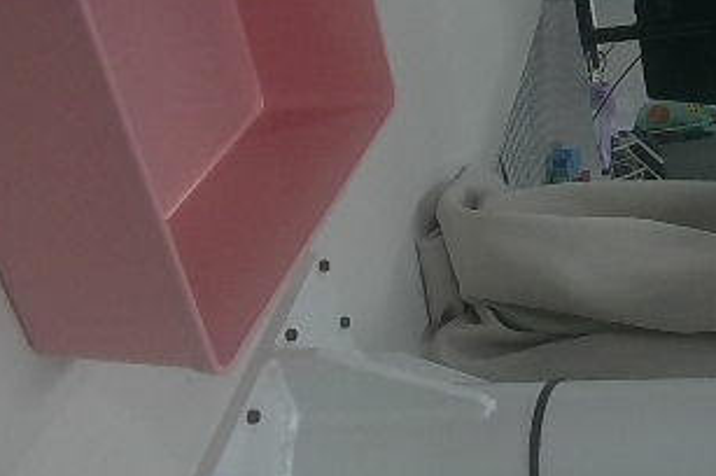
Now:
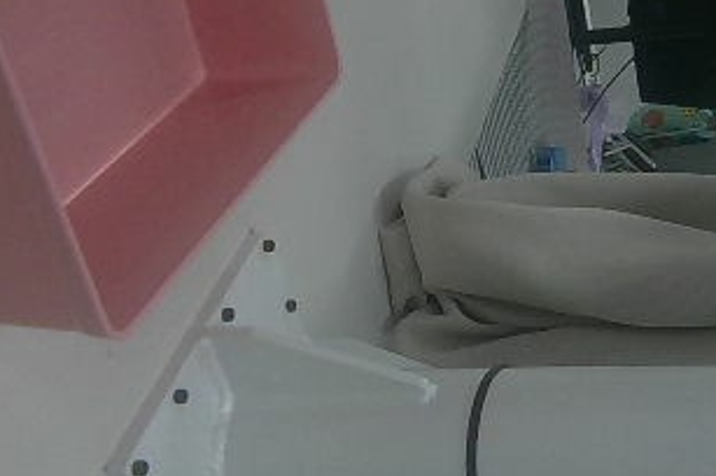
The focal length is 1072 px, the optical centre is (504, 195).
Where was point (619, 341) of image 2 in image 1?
[653, 347]
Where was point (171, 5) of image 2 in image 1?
[233, 39]
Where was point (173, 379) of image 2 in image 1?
[246, 399]
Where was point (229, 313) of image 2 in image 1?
[292, 334]
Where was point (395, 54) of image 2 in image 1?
[426, 69]
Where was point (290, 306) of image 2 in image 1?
[344, 323]
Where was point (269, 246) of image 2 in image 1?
[324, 265]
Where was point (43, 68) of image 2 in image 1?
[127, 109]
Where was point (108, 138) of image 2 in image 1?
[183, 172]
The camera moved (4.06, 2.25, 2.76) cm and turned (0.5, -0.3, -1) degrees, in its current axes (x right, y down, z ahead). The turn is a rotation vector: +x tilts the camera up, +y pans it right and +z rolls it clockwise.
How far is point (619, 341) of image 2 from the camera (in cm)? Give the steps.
Same point in image 1: (653, 347)
Lens distortion: small
Corrected for the turn = (653, 347) rotated by (-0.5, 0.3, 1) degrees = (656, 359)
Parallax in x = 656 − 619 = 37 px
Pixels from centre = 656 − 504 = 152 px
Depth = (focal length × move right − pixels from centre × move ahead) ÷ parallax = (1072 × 4.06 − 152 × 2.76) ÷ 37 = (4352.32 − 419.52) ÷ 37 = 3932.8 ÷ 37 = 106.3 cm
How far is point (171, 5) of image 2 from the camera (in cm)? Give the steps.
Same point in image 1: (233, 39)
Lens distortion: small
Corrected for the turn = (233, 39) rotated by (-0.5, 0.3, 1) degrees = (242, 44)
Parallax in x = 242 − 171 = 71 px
Pixels from centre = 242 − 504 = -262 px
Depth = (focal length × move right − pixels from centre × move ahead) ÷ parallax = (1072 × 4.06 − (-262) × 2.76) ÷ 71 = (4352.32 − (-723.12)) ÷ 71 = 5075.44 ÷ 71 = 71.5 cm
